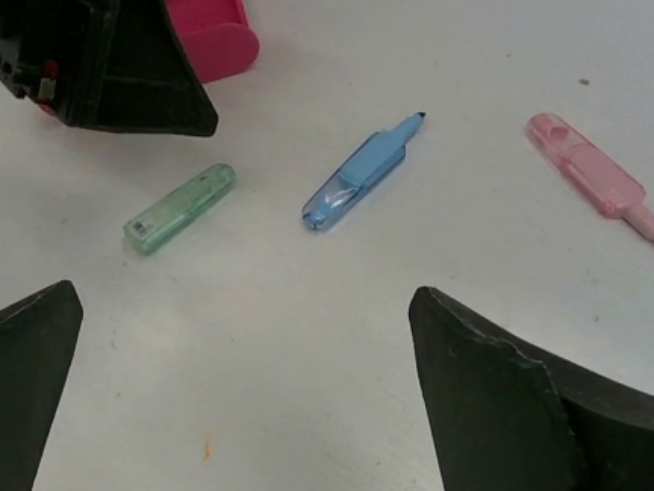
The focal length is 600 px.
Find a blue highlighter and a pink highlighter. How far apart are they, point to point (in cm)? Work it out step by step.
Blue highlighter: pixel (380, 153), depth ≈ 38.8 cm
Pink highlighter: pixel (616, 194), depth ≈ 34.1 cm
Gap in the image plane ≈ 13.2 cm
Depth gap = 38.8 - 34.1 = 4.7 cm
Total distance = √(gap in the image plane² + depth gap²) = √(13.2² + 4.7²) = 14.0 cm
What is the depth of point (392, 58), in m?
0.453
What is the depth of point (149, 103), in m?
0.280
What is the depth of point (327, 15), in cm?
49.8
